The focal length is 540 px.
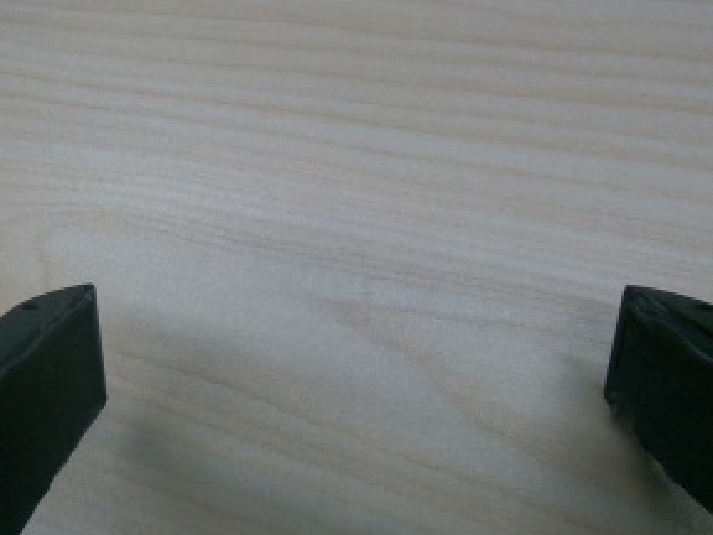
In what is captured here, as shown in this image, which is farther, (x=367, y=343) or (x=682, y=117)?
(x=682, y=117)

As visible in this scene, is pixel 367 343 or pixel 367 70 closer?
pixel 367 343

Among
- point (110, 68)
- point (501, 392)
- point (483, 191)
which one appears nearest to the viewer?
point (501, 392)

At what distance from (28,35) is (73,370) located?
0.136m

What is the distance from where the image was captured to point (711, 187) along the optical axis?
0.409 feet

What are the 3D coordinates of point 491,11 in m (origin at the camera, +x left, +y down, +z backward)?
(-0.037, -0.072, -0.154)

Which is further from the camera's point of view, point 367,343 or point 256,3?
point 256,3

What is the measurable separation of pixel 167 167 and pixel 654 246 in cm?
11.1

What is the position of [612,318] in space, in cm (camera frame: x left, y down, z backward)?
(-5.0, 1.0, -11.1)

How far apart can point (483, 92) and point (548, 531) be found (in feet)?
0.327

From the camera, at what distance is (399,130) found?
134 millimetres

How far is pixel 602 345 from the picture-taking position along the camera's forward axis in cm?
10.8

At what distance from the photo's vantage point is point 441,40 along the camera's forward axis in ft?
0.490

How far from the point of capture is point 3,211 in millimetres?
125

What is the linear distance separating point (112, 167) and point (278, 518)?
9.3 cm

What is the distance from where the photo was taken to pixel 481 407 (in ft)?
0.336

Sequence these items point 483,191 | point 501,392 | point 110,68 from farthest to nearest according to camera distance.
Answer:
point 110,68
point 483,191
point 501,392

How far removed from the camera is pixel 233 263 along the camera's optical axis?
0.117m

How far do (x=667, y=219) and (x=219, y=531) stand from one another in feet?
0.361

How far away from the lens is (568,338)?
0.109m

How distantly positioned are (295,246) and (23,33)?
0.391 feet

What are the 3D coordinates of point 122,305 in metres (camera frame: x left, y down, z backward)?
(0.051, 0.008, -0.113)

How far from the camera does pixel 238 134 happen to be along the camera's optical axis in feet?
0.442
